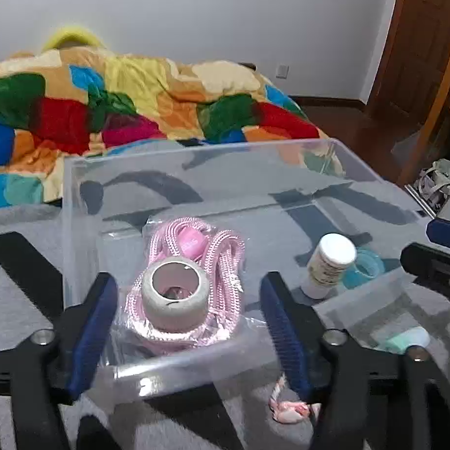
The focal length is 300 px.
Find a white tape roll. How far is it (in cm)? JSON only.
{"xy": [174, 289], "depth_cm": 16.8}
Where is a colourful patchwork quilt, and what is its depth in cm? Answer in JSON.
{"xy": [33, 110], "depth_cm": 53.9}
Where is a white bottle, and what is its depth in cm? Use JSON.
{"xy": [335, 252], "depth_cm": 18.8}
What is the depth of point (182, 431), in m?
0.14
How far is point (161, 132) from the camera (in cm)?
67.2
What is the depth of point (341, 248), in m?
0.19
